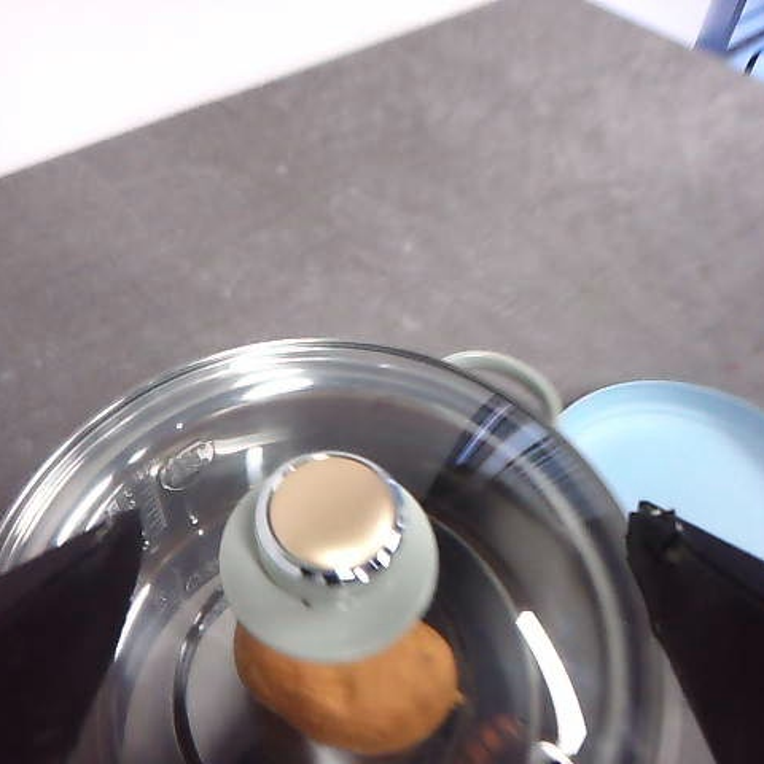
If the potato at <379, 704> is nudged a bit to the right in the camera view, does the horizontal gap between it and the lid at <534, 605> shrink? Yes.
If tape were laid horizontally from the left edge of the picture, which would it reach using less tape, the potato at <379, 704> or the lid at <534, 605>? The potato.
